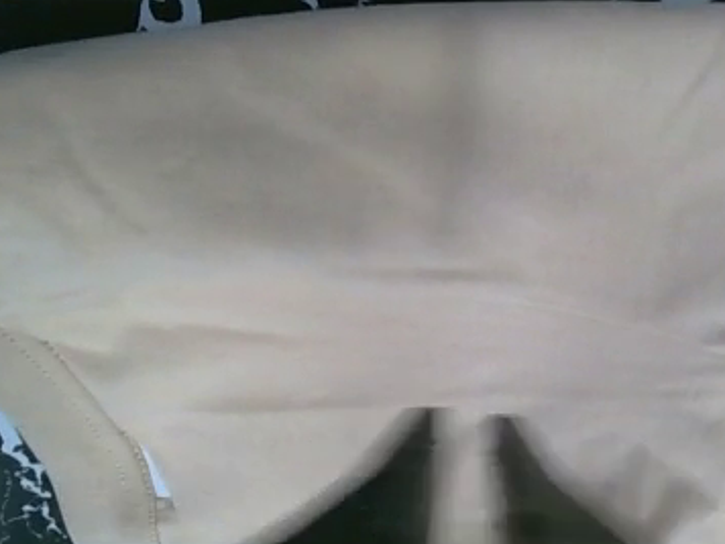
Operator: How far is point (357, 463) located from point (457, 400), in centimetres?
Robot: Roughly 4.3 cm.
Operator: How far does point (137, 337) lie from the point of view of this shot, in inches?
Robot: Somewhere near 9.0 in.
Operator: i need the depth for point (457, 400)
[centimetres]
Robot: Depth: 23.3 cm.
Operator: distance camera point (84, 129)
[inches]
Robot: Roughly 7.1 in.
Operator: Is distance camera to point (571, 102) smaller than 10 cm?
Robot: No.
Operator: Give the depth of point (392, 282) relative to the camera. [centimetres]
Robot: About 21.0 cm.
